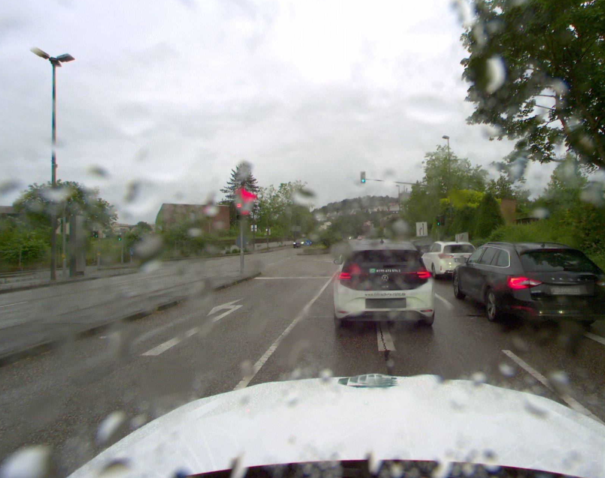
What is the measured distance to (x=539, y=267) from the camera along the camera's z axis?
5145mm

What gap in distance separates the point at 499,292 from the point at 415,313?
4.90ft

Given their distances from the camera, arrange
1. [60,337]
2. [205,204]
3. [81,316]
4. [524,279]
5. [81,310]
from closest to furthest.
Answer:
[524,279] → [60,337] → [81,316] → [81,310] → [205,204]

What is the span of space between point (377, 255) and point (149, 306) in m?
5.46

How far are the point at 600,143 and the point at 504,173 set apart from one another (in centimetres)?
554

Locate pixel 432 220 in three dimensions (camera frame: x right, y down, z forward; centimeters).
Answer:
(1543, -216, 4069)

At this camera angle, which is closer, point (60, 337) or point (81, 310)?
point (60, 337)

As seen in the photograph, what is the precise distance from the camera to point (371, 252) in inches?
232

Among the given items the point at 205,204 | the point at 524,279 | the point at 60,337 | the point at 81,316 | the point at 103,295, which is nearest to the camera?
the point at 524,279

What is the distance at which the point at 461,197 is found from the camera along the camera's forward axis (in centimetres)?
4976

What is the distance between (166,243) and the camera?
146ft

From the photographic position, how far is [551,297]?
5.09 metres

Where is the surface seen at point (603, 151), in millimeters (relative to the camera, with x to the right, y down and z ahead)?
(8710, -2511, 9198)

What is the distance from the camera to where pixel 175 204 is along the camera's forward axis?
263 ft

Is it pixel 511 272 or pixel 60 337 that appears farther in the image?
pixel 60 337

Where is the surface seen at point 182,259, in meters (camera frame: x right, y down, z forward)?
(-12.00, 2.08, 40.41)

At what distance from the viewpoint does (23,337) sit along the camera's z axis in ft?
20.3

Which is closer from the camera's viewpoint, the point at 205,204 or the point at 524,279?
the point at 524,279

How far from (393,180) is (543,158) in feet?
49.5

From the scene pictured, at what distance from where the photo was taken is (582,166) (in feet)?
37.2

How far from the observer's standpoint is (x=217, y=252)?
4606cm

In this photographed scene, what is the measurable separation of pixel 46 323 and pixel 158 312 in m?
1.89

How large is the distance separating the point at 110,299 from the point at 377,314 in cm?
845
